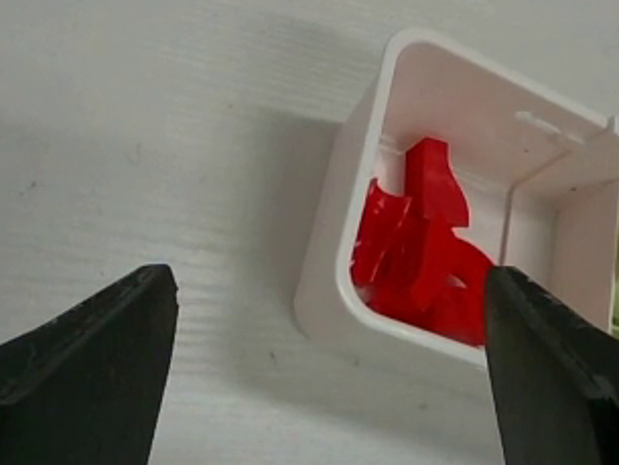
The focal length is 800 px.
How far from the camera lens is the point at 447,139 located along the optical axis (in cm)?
29.2

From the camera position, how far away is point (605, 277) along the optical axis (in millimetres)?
276

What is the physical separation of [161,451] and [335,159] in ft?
0.362

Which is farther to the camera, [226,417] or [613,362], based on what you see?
[226,417]

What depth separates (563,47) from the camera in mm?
353

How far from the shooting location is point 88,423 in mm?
105

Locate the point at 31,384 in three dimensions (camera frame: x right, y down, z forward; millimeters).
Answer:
(-31, 17, 91)

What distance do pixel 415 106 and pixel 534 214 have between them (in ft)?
0.247

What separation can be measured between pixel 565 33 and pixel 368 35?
10.5 cm

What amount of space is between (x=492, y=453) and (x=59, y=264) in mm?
162

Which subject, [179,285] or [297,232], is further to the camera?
[297,232]

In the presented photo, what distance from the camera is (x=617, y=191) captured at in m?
0.285

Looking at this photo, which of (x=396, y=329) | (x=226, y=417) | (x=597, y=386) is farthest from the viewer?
(x=226, y=417)

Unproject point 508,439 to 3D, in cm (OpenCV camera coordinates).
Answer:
(3.2, 3.3, 12.6)

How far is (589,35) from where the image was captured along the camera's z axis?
362 millimetres

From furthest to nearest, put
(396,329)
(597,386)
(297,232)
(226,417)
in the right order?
1. (297,232)
2. (226,417)
3. (396,329)
4. (597,386)

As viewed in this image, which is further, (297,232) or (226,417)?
(297,232)

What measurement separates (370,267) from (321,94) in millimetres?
71

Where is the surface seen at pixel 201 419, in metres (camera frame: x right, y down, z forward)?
(-0.033, 0.058, 0.251)

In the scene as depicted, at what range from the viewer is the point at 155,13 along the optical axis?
282mm

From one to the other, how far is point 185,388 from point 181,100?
9.7cm

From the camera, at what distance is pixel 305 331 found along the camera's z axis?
0.267 meters

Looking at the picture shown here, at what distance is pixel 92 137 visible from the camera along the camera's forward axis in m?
0.262
